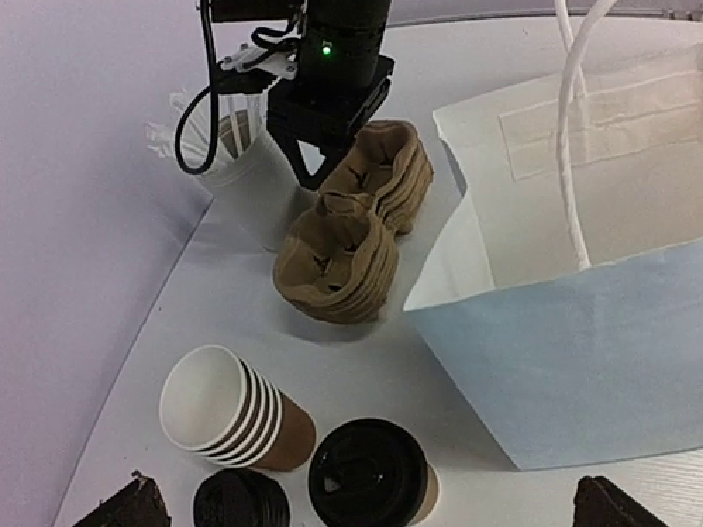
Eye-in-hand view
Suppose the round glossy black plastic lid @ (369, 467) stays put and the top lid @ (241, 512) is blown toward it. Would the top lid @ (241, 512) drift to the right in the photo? yes
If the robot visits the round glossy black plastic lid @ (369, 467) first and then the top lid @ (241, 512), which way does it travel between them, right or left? left
